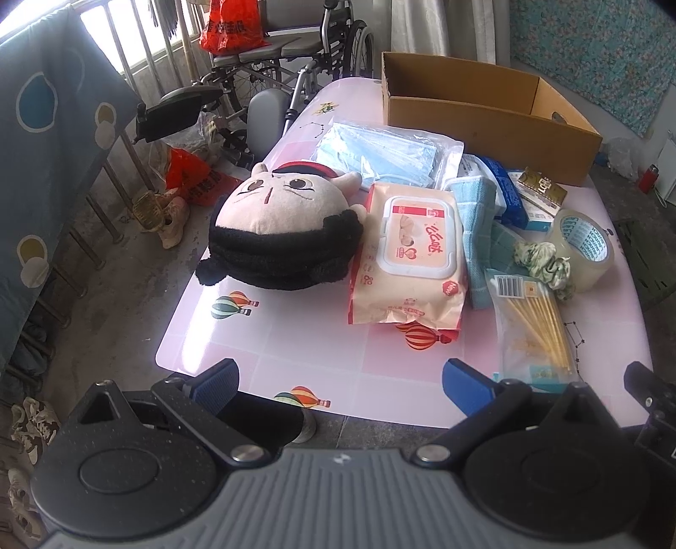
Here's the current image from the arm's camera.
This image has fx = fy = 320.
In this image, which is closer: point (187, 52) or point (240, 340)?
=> point (240, 340)
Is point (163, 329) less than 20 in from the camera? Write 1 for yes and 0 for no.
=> 0
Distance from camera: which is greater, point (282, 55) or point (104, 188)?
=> point (104, 188)
